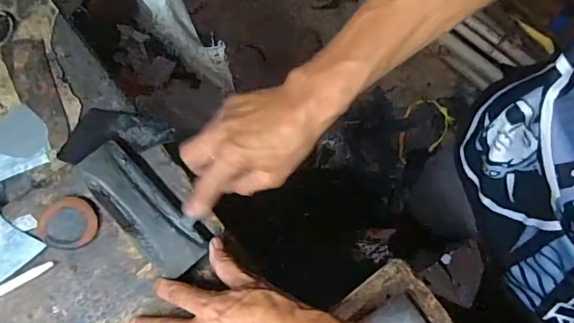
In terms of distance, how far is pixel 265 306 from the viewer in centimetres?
37.5

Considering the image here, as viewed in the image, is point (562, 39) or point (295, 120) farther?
point (562, 39)

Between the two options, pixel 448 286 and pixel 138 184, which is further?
pixel 448 286

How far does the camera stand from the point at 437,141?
141.3 cm

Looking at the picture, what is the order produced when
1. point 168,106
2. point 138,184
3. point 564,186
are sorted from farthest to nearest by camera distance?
1. point 168,106
2. point 138,184
3. point 564,186

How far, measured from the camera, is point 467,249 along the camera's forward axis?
1289mm

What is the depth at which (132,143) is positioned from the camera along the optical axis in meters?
0.482

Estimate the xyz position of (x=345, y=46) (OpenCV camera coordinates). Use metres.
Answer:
(0.049, -0.097, 0.394)

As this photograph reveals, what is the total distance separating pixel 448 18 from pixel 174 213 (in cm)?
30.2

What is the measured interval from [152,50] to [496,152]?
0.582 meters

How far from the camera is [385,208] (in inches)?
53.16

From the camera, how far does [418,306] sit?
405mm

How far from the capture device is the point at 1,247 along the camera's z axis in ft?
1.488

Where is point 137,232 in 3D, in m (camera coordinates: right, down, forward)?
(-0.143, 0.068, 0.444)

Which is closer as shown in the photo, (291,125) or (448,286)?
(291,125)

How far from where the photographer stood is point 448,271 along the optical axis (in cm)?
129.6

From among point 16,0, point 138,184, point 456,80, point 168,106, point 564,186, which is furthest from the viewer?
point 456,80

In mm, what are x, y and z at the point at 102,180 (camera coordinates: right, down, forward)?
(-181, 19, 455)

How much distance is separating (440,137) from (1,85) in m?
1.192

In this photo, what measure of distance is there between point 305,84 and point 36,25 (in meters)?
0.339

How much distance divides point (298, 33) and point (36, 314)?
122.0 cm

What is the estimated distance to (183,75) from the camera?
0.834 meters

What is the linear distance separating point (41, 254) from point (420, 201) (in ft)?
3.609
